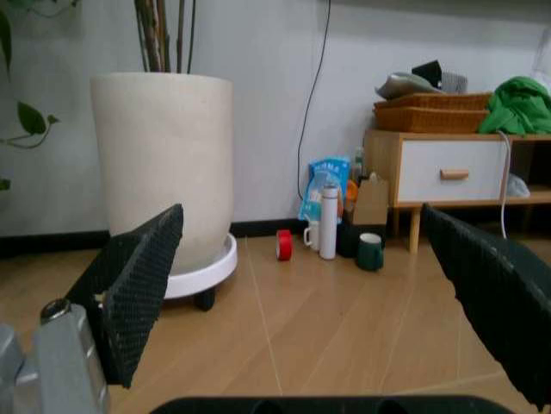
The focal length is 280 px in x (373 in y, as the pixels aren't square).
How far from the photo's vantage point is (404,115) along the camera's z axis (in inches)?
43.74

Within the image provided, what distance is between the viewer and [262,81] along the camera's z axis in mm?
1237

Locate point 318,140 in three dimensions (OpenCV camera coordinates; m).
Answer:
(0.216, -0.250, 1.329)

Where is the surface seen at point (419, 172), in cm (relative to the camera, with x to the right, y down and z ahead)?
(57.8, -11.1, 109.7)

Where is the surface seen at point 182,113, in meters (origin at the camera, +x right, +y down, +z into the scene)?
(-0.228, -0.180, 0.689)

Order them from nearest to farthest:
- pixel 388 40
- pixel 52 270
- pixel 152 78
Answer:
1. pixel 152 78
2. pixel 52 270
3. pixel 388 40

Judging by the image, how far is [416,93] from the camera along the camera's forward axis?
1.111 m

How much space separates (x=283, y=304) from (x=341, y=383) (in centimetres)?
28.9

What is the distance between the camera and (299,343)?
0.719 m

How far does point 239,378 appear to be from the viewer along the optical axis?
0.622 metres

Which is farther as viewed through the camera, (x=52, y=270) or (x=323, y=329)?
(x=52, y=270)

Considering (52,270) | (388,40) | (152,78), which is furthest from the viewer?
(388,40)

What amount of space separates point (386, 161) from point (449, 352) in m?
0.621

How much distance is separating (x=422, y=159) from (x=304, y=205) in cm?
49.1

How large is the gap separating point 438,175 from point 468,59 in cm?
64.3

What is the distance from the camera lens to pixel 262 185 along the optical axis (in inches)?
51.73

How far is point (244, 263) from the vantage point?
1108 millimetres

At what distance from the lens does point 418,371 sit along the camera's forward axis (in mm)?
646

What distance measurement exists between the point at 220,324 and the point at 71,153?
2.927 ft

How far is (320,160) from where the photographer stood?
128.5cm

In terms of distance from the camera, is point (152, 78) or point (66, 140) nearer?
point (152, 78)

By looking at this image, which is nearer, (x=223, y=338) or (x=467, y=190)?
(x=223, y=338)

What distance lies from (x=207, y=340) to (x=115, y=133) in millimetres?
455
